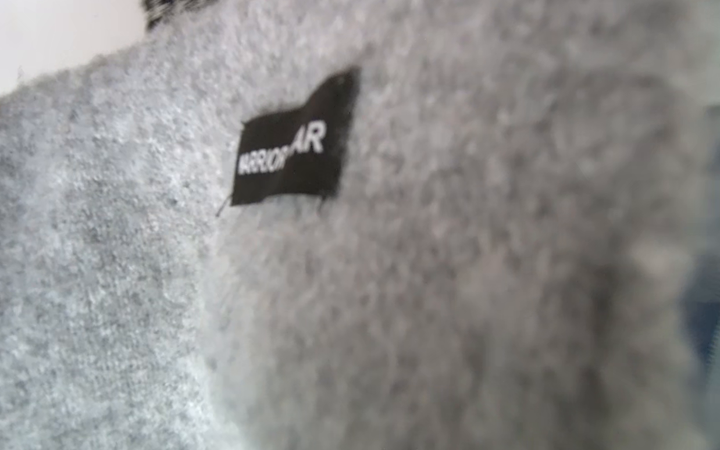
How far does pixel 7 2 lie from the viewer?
0.396 meters

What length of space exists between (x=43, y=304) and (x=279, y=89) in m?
0.094

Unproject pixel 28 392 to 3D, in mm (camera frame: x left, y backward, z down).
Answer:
(97, -114, 46)

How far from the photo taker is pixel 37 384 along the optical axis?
4.49 inches

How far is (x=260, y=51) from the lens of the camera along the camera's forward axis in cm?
9.7

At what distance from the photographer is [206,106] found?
10.5cm

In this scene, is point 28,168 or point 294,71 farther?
point 28,168

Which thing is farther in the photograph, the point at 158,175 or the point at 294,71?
the point at 158,175

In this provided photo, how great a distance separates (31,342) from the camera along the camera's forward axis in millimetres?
115

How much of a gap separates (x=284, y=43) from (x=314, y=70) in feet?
0.042

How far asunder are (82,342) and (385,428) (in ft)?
0.324

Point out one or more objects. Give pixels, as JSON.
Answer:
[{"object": "black label", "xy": [296, 139]}]

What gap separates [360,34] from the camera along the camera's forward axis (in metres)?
0.081

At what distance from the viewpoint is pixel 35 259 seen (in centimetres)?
11.7

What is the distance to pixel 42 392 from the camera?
0.114 meters

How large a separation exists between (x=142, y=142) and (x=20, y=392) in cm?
7.7

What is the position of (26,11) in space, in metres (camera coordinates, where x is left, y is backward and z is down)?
(0.345, -0.389, -0.206)
